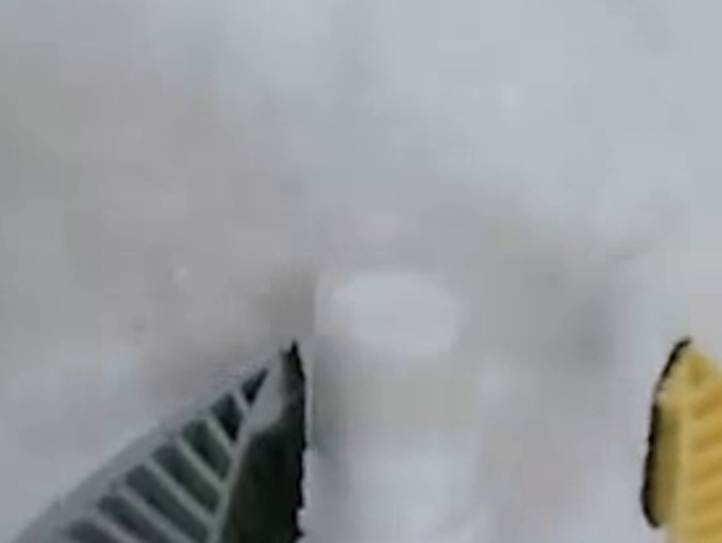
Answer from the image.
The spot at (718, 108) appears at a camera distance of 0.122 m.
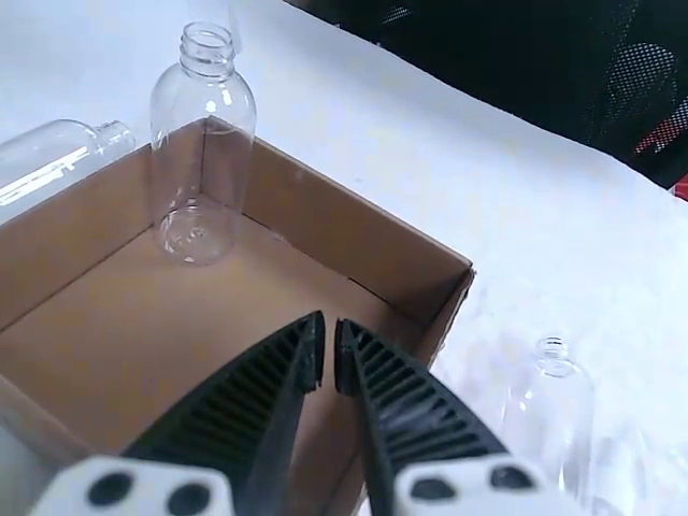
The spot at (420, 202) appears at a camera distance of 0.334 m.
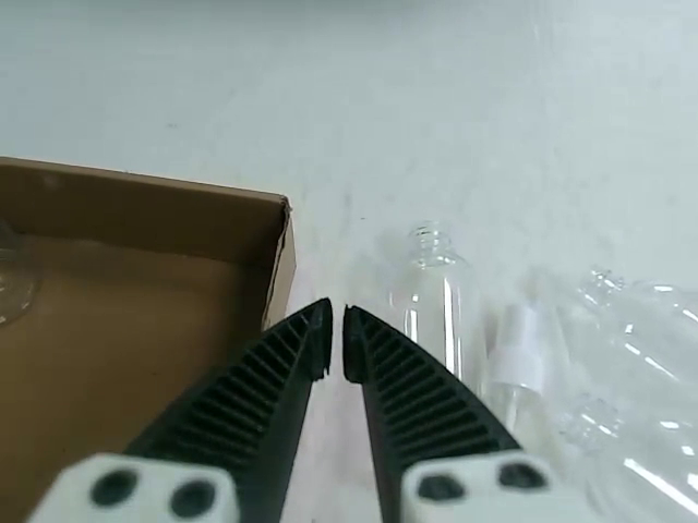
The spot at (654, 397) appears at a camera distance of 0.211 m.
